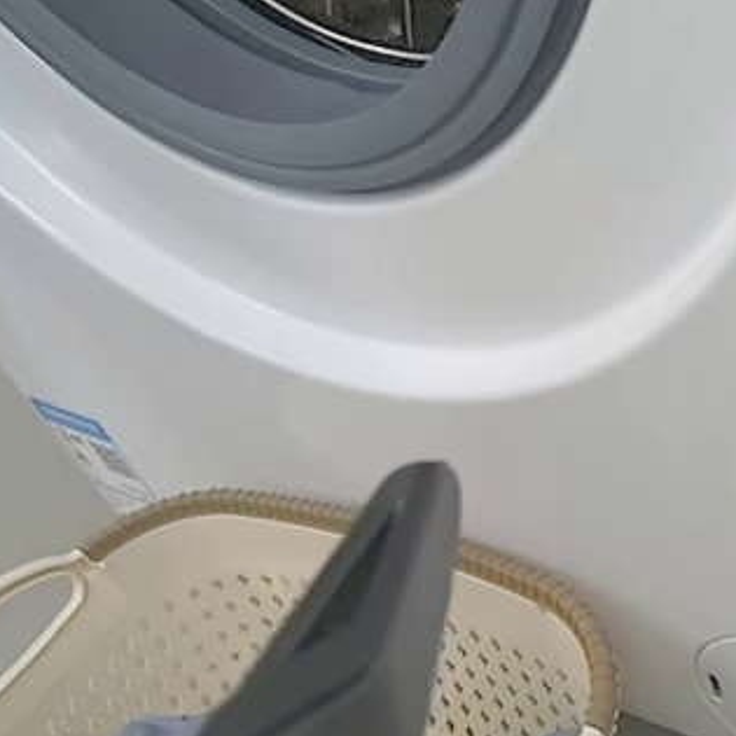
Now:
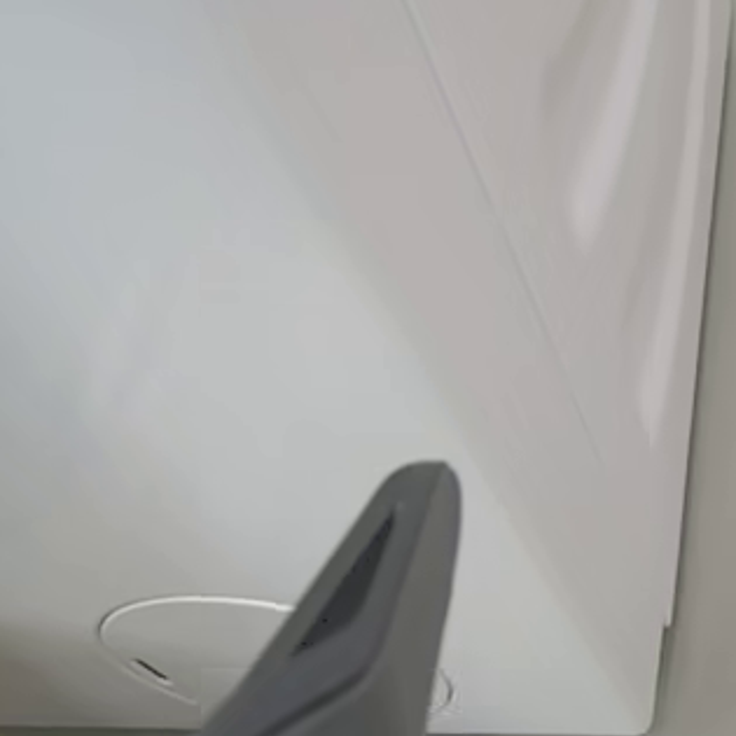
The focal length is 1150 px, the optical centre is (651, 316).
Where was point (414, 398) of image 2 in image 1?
out of view
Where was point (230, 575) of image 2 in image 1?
out of view
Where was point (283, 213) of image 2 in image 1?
out of view
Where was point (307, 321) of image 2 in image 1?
out of view
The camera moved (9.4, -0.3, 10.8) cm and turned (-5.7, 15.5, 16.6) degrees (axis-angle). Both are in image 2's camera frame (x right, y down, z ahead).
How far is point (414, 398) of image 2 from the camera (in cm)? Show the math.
Same point in image 1: out of view, so can't triangulate
Depth ≈ 22.5 cm
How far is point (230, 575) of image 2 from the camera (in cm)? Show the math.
Same point in image 1: out of view, so can't triangulate
Depth ≈ 29.6 cm
